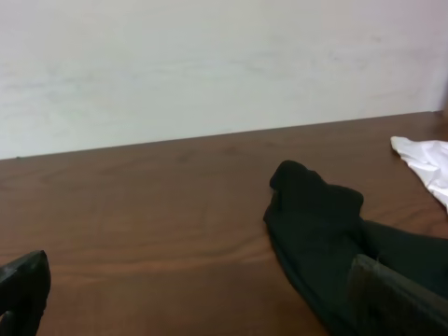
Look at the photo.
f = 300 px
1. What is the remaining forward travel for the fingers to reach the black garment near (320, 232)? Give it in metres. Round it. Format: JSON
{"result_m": 0.18}
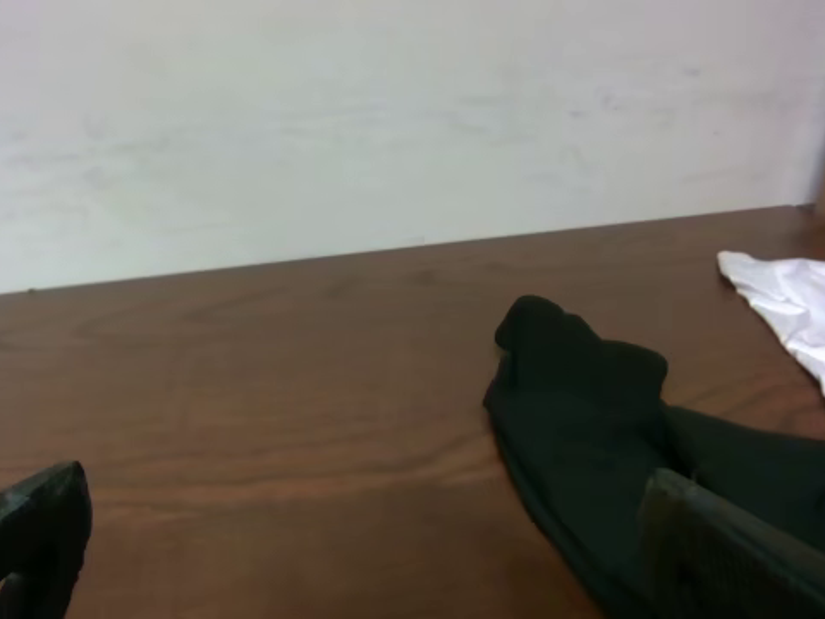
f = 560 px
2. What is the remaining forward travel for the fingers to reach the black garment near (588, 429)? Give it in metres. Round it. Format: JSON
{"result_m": 0.18}
